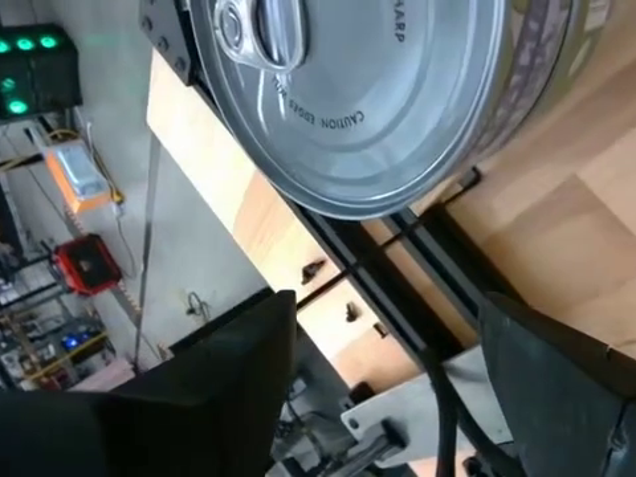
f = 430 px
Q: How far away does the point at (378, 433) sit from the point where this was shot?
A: 30.3 centimetres.
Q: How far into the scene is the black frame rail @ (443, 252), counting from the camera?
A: 19.8 centimetres.
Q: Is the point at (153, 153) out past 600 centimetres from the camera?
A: No.
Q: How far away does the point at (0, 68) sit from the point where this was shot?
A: 258.0 centimetres.
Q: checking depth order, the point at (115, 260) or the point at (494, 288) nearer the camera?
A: The point at (494, 288).
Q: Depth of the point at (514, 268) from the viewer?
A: 20.1 centimetres.
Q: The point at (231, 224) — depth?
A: 37.8 centimetres.
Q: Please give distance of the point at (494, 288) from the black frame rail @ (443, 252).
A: 3.2 centimetres.
